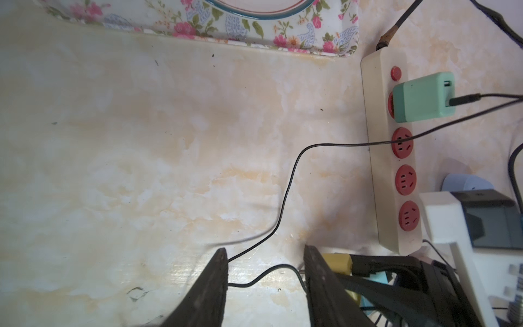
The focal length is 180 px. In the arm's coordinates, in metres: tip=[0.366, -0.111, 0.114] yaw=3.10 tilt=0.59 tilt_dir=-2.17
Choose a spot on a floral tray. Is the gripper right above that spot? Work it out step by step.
Floral tray: at (320, 31)
Where the gripper would land: (231, 212)
Offset right in the picture ≈ 0.105 m
Offset up in the picture ≈ 0.195 m
Picture right, in the arm's axes = (cos(yaw), sin(yaw)) = (cos(3.10), sin(3.10)) = (-0.999, 0.042)
Picture up, in the arm's axes = (-sin(yaw), cos(yaw)) = (-0.042, -0.999)
Move = offset right × picture right + offset up × picture up = 0.105 × (-0.999, 0.042) + 0.195 × (-0.042, -0.999) = (-0.113, -0.190) m
Target = tip + move = (0.366, -0.111) + (-0.113, -0.190) = (0.253, -0.301) m
Distance to move = √((-0.113)² + (-0.190)²) = 0.221 m
Lined up (within 0.02 m)? 0.221 ≥ 0.02, so no
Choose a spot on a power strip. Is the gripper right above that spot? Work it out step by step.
Power strip: at (384, 66)
Where the gripper would land: (231, 212)
Offset right in the picture ≈ 0.179 m
Offset up in the picture ≈ 0.156 m
Picture right, in the arm's axes = (cos(yaw), sin(yaw)) = (cos(3.10), sin(3.10)) = (-0.999, 0.042)
Picture up, in the arm's axes = (-sin(yaw), cos(yaw)) = (-0.042, -0.999)
Move = offset right × picture right + offset up × picture up = 0.179 × (-0.999, 0.042) + 0.156 × (-0.042, -0.999) = (-0.185, -0.148) m
Target = tip + move = (0.366, -0.111) + (-0.185, -0.148) = (0.181, -0.259) m
Distance to move = √((-0.185)² + (-0.148)²) = 0.237 m
Lined up (within 0.02 m)? 0.237 ≥ 0.02, so no
